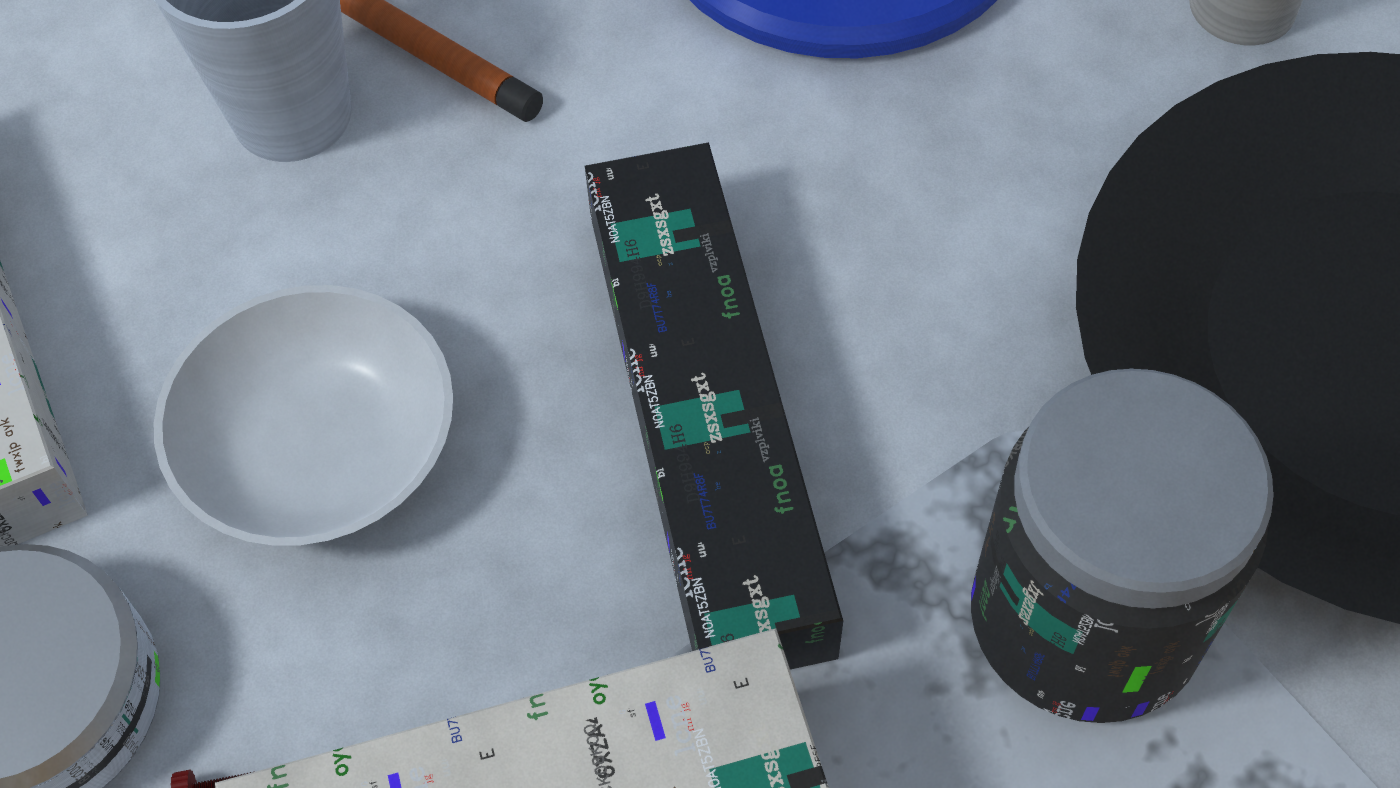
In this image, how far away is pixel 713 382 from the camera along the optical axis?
0.61 m

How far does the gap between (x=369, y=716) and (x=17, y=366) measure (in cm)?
17.1

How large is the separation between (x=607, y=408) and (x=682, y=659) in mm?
137

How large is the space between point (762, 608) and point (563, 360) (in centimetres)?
13.7

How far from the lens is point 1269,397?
64.0 centimetres

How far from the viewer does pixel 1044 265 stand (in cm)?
67.4

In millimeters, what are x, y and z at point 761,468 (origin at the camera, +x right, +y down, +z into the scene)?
(20, 24, 595)

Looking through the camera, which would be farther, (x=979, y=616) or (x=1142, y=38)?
(x=1142, y=38)

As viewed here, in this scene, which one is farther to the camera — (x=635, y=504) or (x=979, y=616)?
(x=635, y=504)

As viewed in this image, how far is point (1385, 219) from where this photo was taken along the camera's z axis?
0.68m

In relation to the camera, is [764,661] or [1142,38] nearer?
[764,661]

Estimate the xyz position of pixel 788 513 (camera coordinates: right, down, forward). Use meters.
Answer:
(0.029, 0.039, 0.586)

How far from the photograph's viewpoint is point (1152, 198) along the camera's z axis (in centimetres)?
66.7

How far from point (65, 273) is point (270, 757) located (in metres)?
0.21

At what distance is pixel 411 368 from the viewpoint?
0.64 meters

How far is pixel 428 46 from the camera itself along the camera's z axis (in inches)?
28.22

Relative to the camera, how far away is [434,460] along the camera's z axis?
0.61 meters
